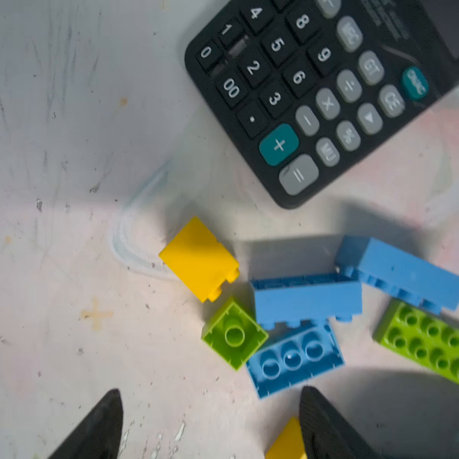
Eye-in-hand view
Prompt: Is it untrue that the small green brick at x=234, y=334 is not right of the calculator?
Response: no

Prompt: Split the photo with one vertical cut so the calculator and the small yellow brick at x=198, y=258 land in different parts: is the calculator in the right or left part?
Response: right

Prompt: After mirroring the image left-to-right, which would appear higher, the calculator or the small green brick at x=234, y=334?
Response: the calculator

